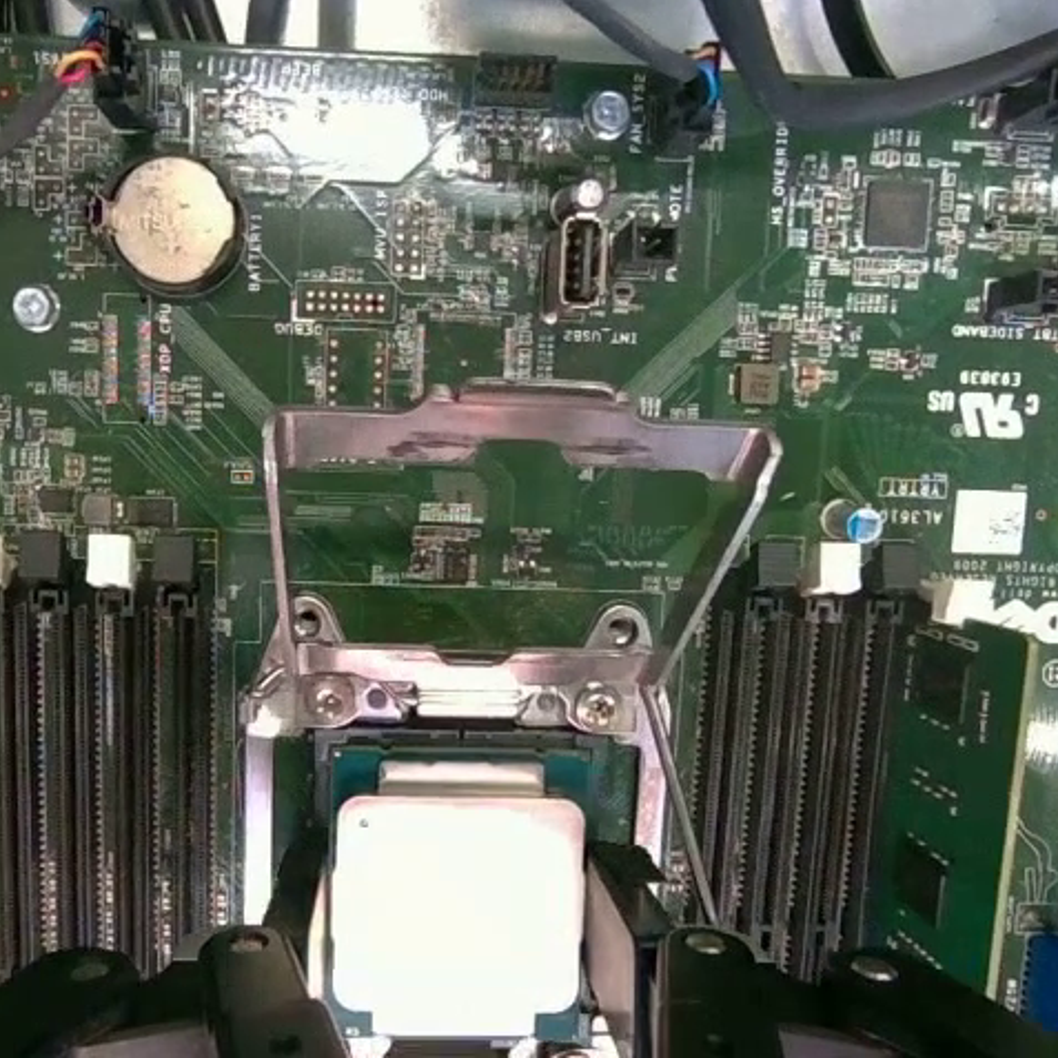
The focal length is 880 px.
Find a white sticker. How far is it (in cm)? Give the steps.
Pixel: (988, 526)
Edges: (987, 552), (990, 490)
Apparent size = √((990 - 987)² + (552 - 490)²) = 62 px
Real size ≈ 1.1 cm
Distance = focal length × real size / apparent size = 880 × 1.1 / 62 = 15.6 cm
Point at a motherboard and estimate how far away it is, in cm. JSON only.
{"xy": [544, 242], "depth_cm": 15.0}
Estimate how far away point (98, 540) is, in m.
0.135
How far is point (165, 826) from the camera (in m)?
0.157
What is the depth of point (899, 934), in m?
0.151
